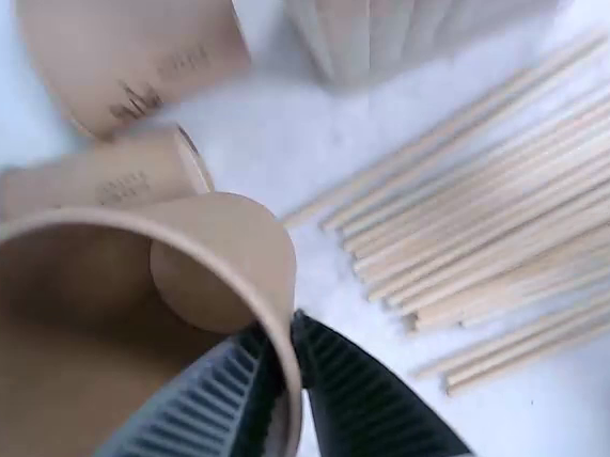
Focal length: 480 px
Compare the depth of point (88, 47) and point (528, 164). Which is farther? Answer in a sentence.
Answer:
I think point (528, 164).
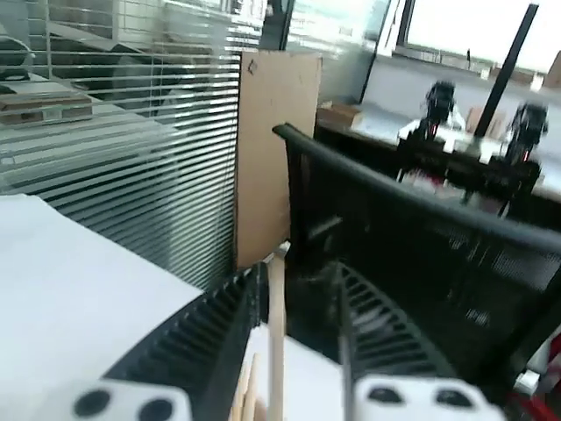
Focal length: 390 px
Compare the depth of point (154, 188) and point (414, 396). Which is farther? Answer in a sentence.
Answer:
I think point (154, 188).
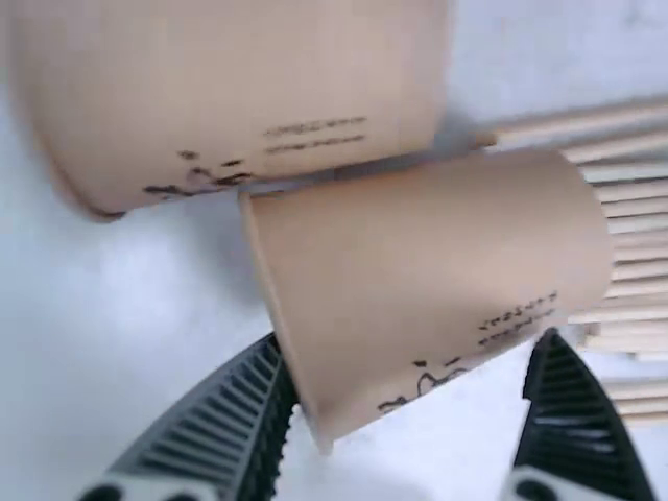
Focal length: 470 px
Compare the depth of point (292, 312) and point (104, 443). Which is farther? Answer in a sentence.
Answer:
I think point (104, 443).
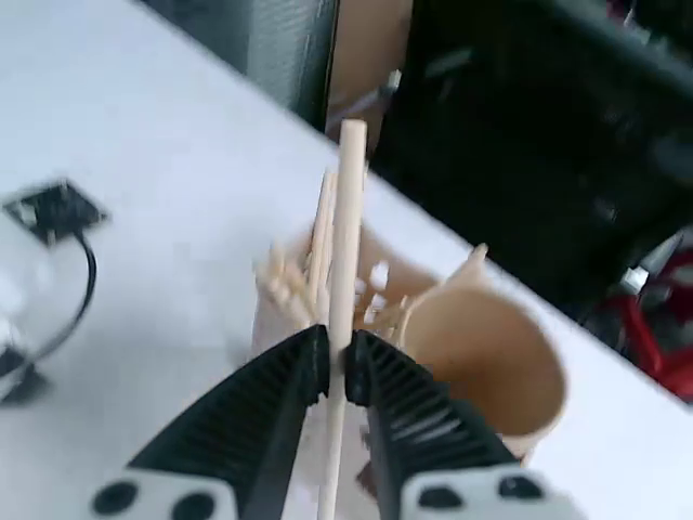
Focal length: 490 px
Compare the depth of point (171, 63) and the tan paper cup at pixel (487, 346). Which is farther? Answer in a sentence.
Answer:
I think point (171, 63).
